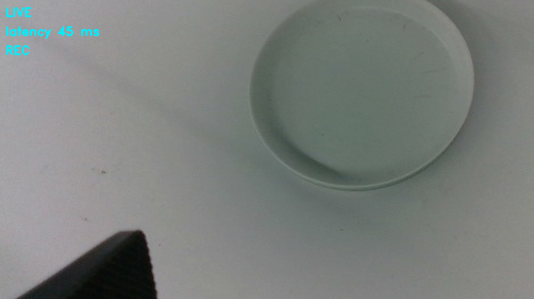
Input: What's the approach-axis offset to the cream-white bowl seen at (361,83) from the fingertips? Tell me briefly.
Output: Around 33.2 cm to go.
